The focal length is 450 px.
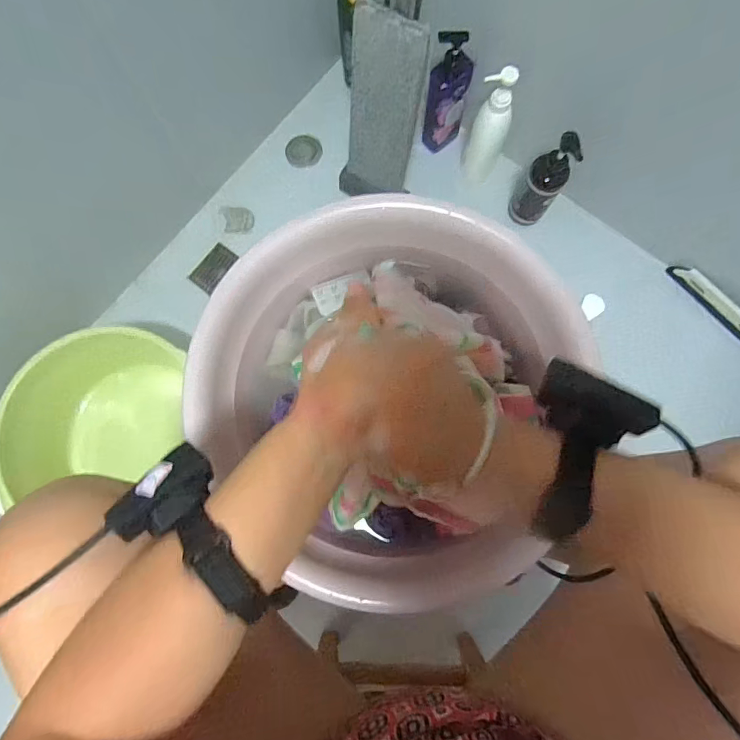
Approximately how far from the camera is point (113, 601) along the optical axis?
0.267m

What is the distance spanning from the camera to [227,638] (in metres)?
0.273

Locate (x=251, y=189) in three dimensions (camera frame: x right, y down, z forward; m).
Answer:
(-0.251, -0.382, 0.953)

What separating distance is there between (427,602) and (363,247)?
37.7cm

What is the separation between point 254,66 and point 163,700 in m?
0.966

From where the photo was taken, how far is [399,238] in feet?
1.663

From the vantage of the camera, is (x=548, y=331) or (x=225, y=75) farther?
(x=225, y=75)

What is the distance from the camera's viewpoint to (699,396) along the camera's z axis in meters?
0.923

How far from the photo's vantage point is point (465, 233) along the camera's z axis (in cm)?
48.3

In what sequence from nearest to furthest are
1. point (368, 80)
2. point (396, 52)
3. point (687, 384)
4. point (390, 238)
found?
point (390, 238) < point (396, 52) < point (368, 80) < point (687, 384)

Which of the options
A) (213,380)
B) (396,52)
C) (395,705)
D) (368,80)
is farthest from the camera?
(368,80)

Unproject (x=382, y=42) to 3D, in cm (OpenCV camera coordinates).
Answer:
(1.8, -45.1, 62.1)

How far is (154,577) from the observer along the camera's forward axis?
0.885 ft

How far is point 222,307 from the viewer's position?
46.1 cm

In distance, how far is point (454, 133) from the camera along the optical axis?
923 mm

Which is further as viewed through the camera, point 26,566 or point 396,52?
point 396,52

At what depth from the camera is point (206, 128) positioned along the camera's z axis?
33.08 inches

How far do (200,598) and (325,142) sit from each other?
94.4cm

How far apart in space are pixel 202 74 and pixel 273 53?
149 millimetres

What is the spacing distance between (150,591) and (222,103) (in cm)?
86.4

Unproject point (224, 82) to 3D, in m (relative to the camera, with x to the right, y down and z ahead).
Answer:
(-0.267, -0.527, 0.826)

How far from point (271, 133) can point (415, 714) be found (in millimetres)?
980

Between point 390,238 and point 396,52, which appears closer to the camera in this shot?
point 390,238
